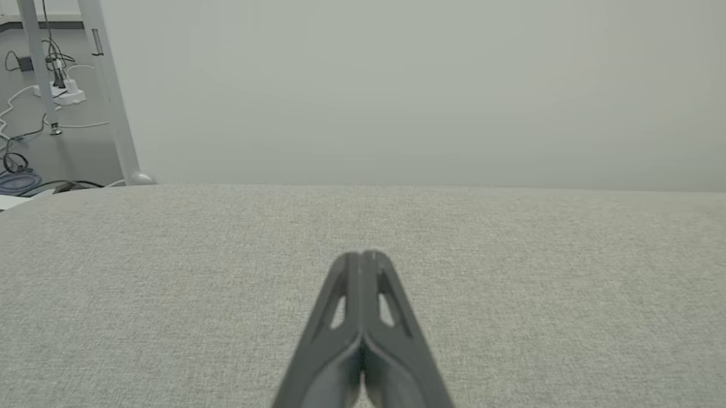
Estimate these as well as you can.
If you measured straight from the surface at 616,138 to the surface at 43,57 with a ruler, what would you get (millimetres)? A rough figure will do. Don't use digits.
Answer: One thousand five hundred sixty millimetres
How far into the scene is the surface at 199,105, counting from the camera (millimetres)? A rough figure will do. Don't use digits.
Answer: Six hundred seventy-one millimetres
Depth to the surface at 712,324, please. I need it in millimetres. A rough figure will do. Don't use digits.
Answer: Three hundred three millimetres
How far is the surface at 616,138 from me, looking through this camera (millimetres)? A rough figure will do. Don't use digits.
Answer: Six hundred seventy-eight millimetres
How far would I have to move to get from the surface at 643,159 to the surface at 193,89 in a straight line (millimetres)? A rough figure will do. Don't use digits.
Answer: Six hundred forty-six millimetres
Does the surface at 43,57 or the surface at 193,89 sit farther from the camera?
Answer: The surface at 43,57
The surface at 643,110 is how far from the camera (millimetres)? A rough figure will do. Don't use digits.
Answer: Six hundred fifty-eight millimetres
